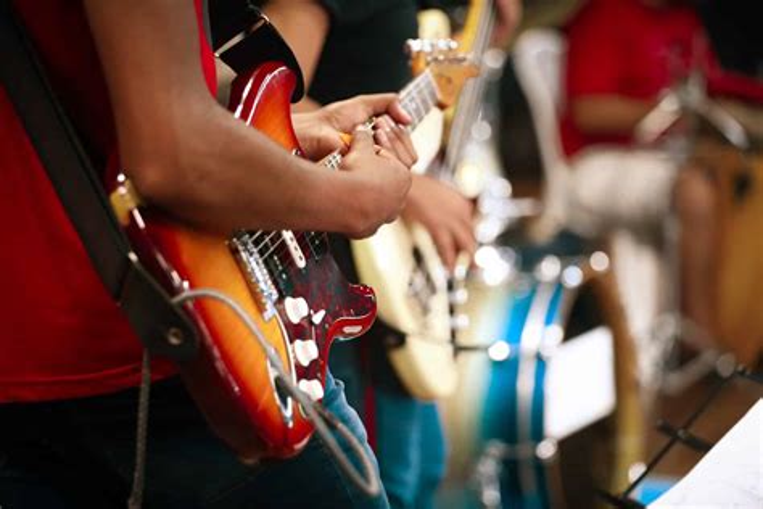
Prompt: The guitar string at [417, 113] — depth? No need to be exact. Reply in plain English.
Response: Somewhere near 6 feet.

